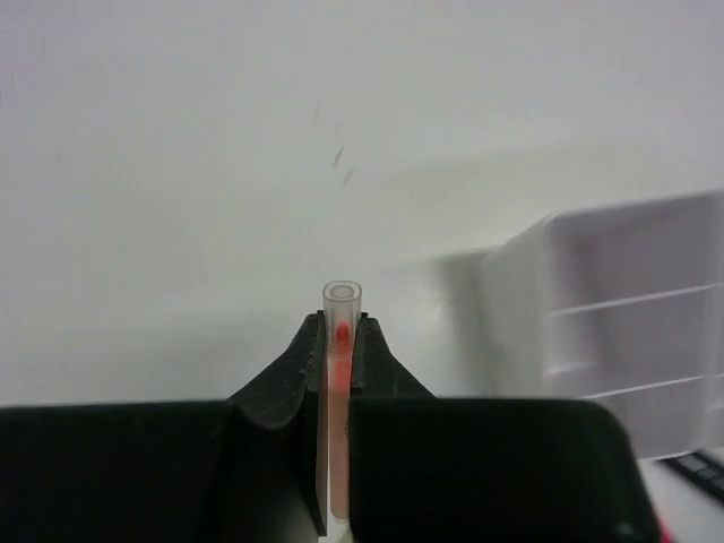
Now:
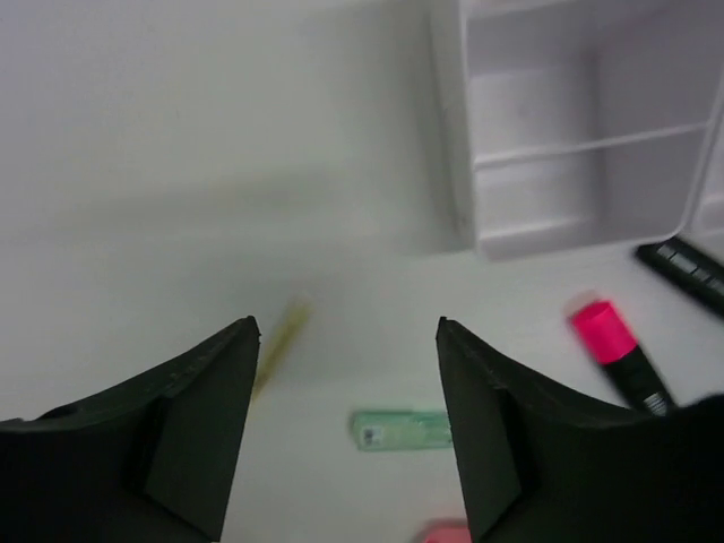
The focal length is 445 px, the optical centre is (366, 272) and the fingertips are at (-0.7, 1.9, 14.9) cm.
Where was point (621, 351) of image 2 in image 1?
out of view
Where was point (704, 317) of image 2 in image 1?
[710, 504]
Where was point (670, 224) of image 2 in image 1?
[685, 443]
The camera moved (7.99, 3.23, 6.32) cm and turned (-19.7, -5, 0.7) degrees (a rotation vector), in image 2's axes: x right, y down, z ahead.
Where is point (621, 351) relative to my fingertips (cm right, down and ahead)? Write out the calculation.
Same point in image 1: out of view, so can't triangulate
Depth ≈ 26.9 cm
Right of the camera ≈ 15.6 cm
Down from the camera ≈ 4.8 cm
From the fingertips = (right, down, depth) − fingertips = (15.6, 4.8, 26.9) − (-0.7, 1.9, 14.9) = (16.3, 2.9, 12.0) cm
Is that point where the fingertips would close? no
